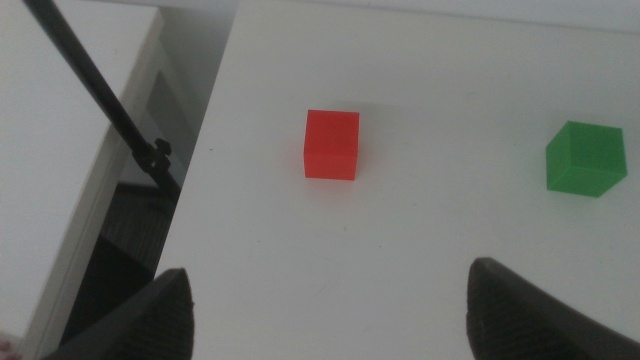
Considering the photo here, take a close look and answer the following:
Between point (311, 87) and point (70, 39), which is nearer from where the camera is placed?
point (70, 39)

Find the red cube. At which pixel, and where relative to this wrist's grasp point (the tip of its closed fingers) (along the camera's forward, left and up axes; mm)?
(330, 145), offset (295, -1, 62)

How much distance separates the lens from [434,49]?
534mm

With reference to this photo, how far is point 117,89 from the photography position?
499 millimetres

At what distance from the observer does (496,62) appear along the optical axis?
523mm

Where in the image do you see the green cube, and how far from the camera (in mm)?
[585,158], 410 mm

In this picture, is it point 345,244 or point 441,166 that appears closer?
point 345,244

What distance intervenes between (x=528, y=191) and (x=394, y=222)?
0.14 meters

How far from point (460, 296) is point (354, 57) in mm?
290

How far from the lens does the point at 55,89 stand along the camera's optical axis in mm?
496

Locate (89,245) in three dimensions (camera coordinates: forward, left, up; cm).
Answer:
(45.6, 23.6, -6.3)

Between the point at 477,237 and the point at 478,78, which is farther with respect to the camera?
the point at 478,78

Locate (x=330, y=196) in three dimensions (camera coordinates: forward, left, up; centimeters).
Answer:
(45.0, -0.6, -1.4)

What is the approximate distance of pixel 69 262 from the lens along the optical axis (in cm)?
42.8

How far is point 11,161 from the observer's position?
456mm

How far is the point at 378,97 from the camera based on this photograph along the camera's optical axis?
504 mm

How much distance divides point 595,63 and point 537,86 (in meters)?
0.08

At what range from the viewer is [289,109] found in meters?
0.50

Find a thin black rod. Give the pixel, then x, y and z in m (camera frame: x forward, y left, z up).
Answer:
(101,91), at (0.408, 0.200, 0.081)

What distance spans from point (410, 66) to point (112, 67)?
34.0 cm
